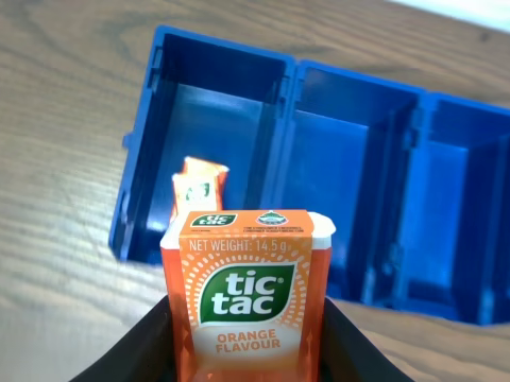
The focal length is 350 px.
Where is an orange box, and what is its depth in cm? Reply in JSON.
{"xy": [245, 258], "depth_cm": 7.3}
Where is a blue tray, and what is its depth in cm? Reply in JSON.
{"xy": [411, 162], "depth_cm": 24.5}
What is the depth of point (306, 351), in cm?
7.9
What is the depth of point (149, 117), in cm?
23.7
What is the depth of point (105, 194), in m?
0.302
